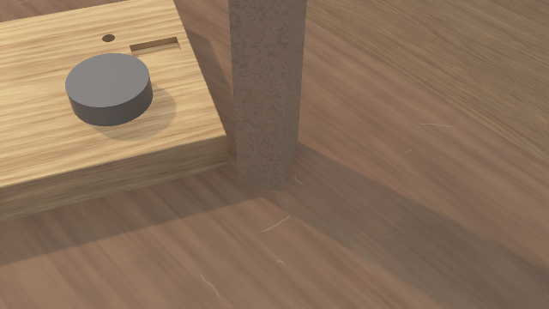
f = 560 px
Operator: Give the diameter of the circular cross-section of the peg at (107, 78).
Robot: Approx. 1.7 inches.
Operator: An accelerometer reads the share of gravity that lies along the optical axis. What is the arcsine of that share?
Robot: Approx. 48 degrees.
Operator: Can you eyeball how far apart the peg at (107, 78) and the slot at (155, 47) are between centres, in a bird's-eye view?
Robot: Approx. 1.9 inches.
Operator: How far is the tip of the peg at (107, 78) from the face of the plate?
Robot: Approx. 0.5 inches.
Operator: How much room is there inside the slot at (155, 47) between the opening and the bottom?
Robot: Approx. 0.2 inches.
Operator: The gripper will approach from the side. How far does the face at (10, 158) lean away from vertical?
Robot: Approx. 90 degrees.
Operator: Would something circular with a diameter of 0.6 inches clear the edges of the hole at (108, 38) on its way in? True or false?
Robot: False.
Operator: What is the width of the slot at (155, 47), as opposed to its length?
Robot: Approx. 0.5 inches.
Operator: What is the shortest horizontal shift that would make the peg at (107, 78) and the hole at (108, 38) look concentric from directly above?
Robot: Approx. 2.1 inches.
